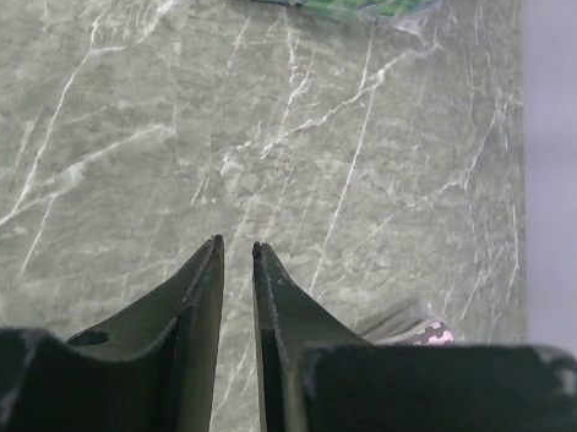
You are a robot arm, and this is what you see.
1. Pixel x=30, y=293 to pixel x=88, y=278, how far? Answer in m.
around 0.04 m
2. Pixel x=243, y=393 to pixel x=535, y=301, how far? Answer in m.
around 0.58 m
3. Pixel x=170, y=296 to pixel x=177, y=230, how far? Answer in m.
around 0.31 m
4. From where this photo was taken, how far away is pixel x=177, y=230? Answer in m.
around 0.40 m
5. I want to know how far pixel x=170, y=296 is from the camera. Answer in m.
around 0.10 m
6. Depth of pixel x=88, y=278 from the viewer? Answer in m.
around 0.35 m
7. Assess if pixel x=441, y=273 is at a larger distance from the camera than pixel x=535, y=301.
no
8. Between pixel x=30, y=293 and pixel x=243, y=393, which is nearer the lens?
pixel x=30, y=293
